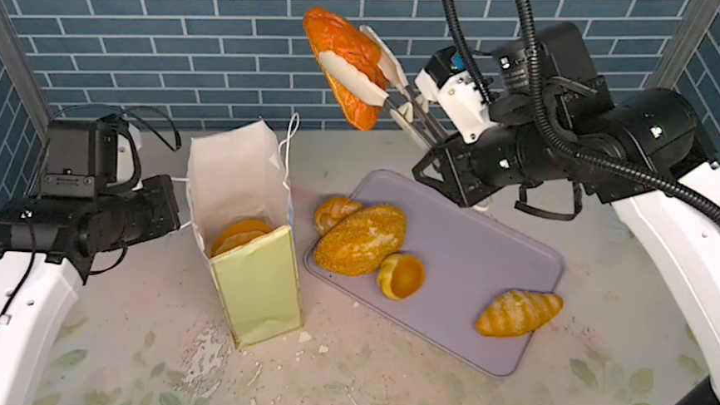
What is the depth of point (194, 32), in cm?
110.1
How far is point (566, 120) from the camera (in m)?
0.477
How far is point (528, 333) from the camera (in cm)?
94.6
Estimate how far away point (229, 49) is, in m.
1.134
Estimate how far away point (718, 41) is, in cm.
103.4
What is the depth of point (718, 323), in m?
0.428
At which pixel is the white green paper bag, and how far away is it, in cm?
(239, 174), 93.2 cm
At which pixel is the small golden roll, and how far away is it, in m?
(329, 214), 1.043 m
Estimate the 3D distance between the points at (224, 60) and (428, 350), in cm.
63.6
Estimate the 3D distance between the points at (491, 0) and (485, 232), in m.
0.404
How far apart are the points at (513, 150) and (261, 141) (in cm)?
44.8
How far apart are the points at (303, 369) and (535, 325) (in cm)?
36.1
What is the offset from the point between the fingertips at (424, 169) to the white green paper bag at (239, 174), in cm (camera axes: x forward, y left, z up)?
24.7, 23.9, 0.0
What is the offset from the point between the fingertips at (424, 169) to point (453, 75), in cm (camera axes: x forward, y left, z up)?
-10.3, -1.0, 8.6
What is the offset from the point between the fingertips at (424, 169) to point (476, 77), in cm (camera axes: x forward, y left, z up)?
-10.9, -3.1, 8.3
